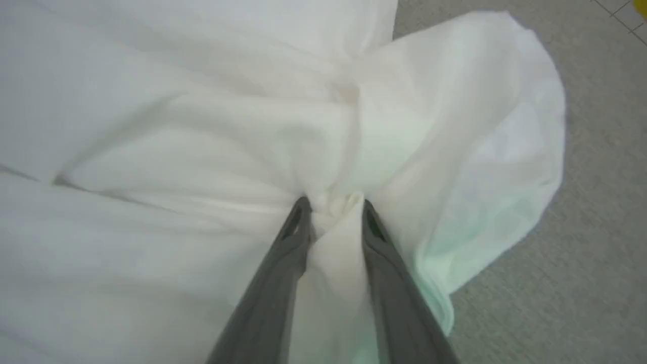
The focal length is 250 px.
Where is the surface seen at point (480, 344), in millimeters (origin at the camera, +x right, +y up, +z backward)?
(60, -62, -92)

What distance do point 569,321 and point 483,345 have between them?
0.129 feet

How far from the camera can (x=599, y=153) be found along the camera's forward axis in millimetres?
115

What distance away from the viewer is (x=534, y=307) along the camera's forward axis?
9.6cm

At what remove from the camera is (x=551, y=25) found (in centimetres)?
13.7

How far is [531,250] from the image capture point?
0.331ft

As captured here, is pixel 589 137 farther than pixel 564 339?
Yes

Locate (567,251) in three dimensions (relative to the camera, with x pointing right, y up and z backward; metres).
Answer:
(0.104, -0.030, -0.102)

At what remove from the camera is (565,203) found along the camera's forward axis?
107 mm

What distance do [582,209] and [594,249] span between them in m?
0.02

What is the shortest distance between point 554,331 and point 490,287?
32mm

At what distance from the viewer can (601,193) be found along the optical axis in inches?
4.31

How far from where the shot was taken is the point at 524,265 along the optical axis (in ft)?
0.33

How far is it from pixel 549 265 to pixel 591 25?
154mm

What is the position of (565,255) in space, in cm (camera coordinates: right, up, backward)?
(10.2, -3.2, -10.1)

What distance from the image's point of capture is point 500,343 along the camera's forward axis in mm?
93

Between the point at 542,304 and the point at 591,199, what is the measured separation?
55mm

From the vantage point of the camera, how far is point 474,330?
0.09 meters

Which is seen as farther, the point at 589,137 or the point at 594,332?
the point at 589,137
